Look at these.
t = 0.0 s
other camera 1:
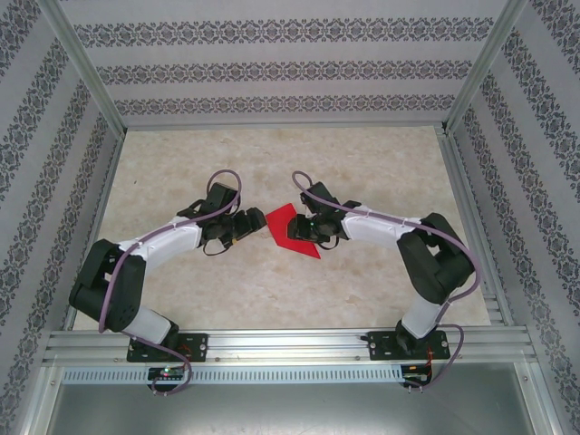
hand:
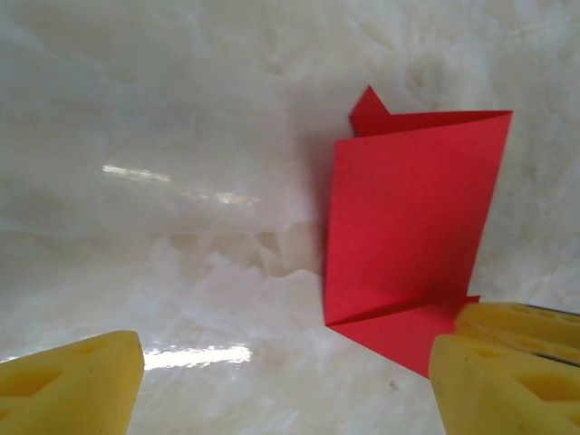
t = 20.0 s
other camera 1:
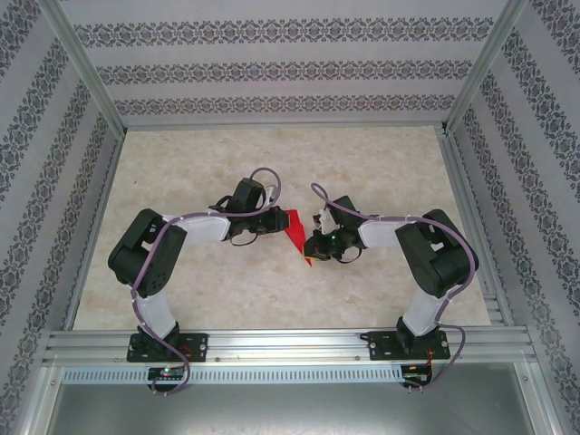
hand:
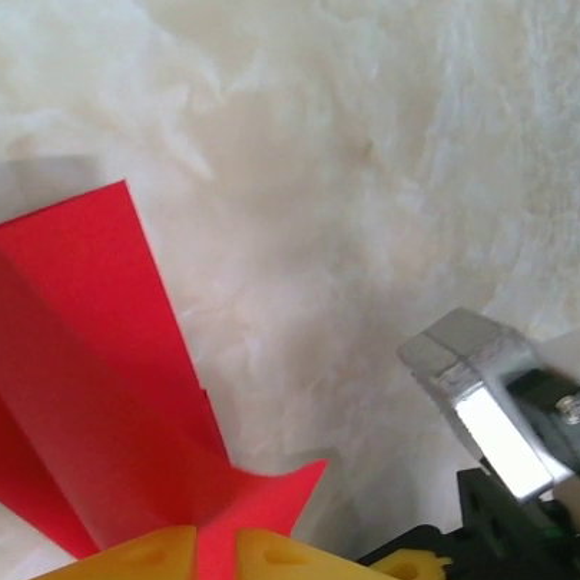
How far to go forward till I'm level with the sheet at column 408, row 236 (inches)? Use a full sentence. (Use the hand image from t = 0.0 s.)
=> The along-axis distance from the fingertips to the sheet at column 408, row 236 works out to 3.2 in.
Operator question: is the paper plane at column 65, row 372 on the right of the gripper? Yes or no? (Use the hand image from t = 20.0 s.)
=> No
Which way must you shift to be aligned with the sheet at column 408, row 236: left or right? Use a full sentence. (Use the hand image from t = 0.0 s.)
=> Relative to my fingers, the sheet at column 408, row 236 is on my right.
